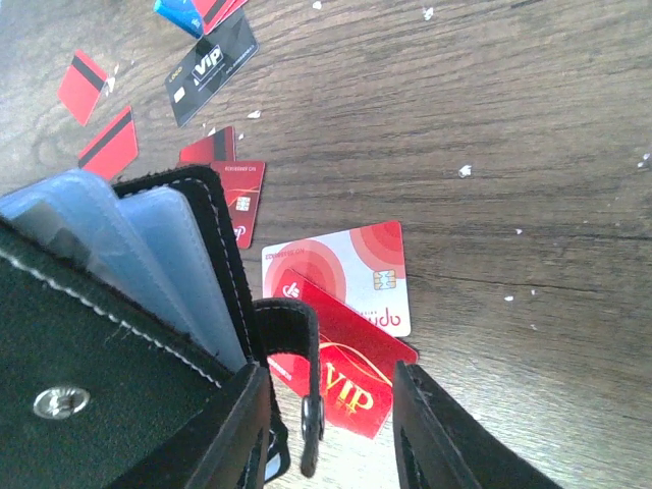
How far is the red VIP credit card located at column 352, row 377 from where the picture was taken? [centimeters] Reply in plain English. From the viewpoint of this photo, the red VIP credit card located at column 352, row 377 is 18.9cm away.
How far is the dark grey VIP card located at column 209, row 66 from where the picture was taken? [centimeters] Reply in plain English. From the viewpoint of this photo, the dark grey VIP card located at column 209, row 66 is 28.6cm away.
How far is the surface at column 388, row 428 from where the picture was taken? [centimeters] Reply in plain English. From the viewpoint of this photo, the surface at column 388, row 428 is 17.7cm away.
